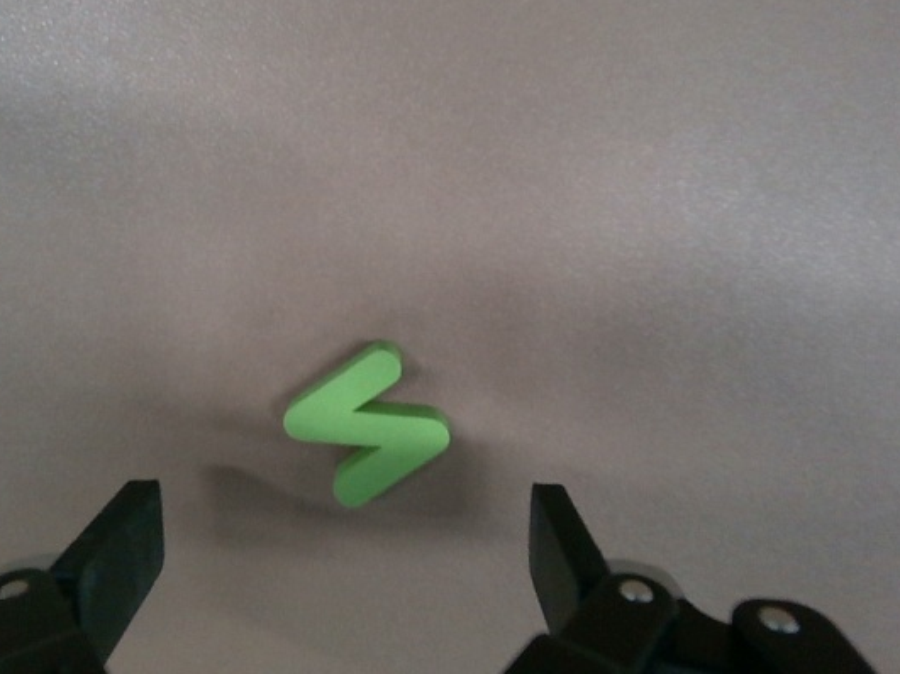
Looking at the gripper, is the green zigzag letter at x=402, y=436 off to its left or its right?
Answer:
right
